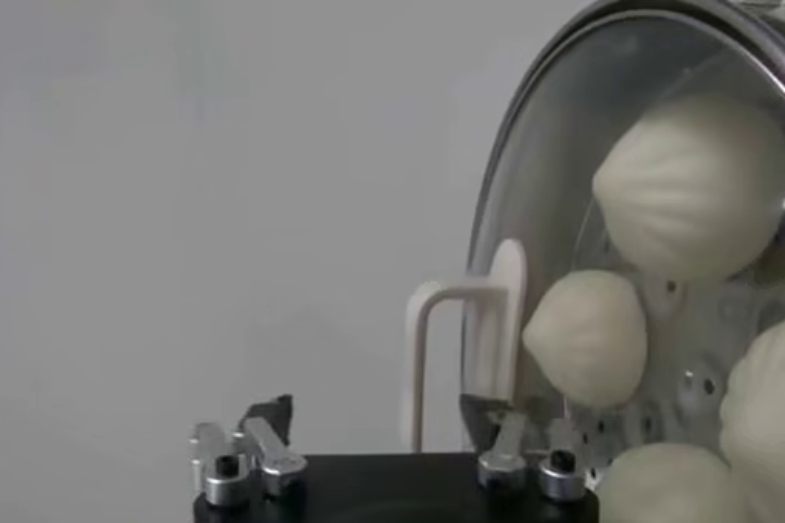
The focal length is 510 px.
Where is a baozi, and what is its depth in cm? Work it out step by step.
Position in the image: (694, 174)
Opposite edges: (664, 275), (715, 98)
Apparent size = sqrt((715 - 664)^2 + (275 - 98)^2) = 184 px
True size: about 7.5 cm
Depth = focal length * true size / apparent size = 510 * 7.5 / 184 = 20.8 cm
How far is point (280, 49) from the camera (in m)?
0.501
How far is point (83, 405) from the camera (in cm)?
55.8
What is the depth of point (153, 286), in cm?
54.0
